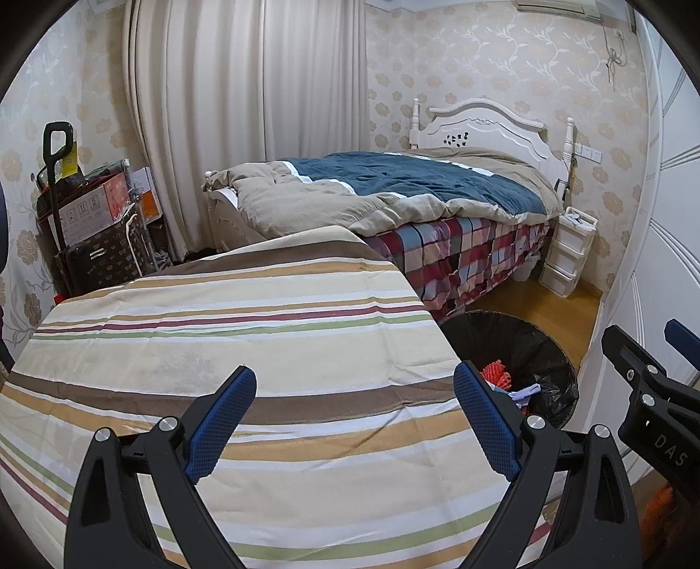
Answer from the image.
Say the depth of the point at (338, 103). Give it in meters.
Approximately 1.91 meters.

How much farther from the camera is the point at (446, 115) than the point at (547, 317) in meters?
Depth difference is 0.65 meters.

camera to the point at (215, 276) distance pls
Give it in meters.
It's roughly 0.40 meters from the lens.

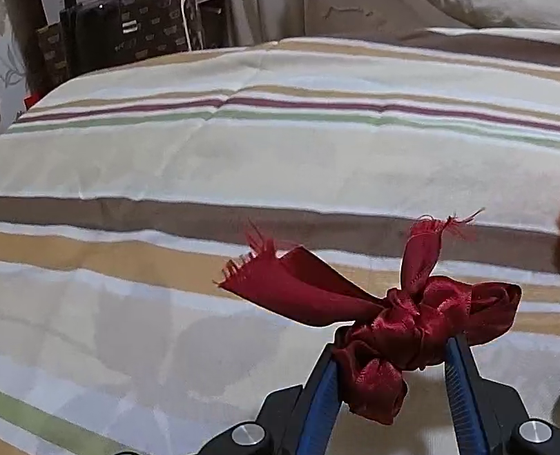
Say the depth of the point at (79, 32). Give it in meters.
Approximately 0.67 meters.

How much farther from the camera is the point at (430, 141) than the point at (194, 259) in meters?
Depth difference is 0.05 meters.

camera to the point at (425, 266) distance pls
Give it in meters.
It's roughly 0.13 meters from the lens.

